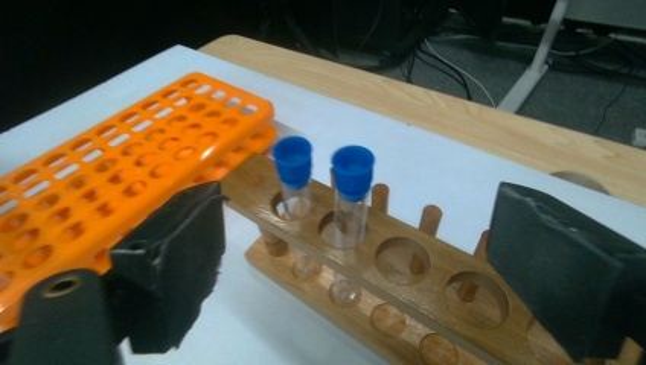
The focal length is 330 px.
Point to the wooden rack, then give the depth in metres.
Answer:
(395, 280), 0.142 metres

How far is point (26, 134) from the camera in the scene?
388mm

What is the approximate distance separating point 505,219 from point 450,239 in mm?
165

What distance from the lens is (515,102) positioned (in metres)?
1.302

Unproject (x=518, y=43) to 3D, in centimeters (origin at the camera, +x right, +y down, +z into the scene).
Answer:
(100.0, -70.6, 167.2)

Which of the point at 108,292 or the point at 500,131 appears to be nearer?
the point at 108,292

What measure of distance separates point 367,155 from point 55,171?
26.3cm

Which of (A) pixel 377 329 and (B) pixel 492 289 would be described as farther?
(A) pixel 377 329

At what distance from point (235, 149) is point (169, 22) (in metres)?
1.142

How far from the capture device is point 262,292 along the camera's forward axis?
225 millimetres

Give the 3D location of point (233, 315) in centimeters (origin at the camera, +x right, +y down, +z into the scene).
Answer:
(-5.8, 8.8, 21.6)

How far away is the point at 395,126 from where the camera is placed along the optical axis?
1.086 ft

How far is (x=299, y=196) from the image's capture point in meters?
0.147

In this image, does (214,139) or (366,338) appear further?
(214,139)

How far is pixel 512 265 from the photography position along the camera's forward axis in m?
0.081

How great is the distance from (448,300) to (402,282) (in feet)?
0.068

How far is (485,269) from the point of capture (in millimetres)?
131

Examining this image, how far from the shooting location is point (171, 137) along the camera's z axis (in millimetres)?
276
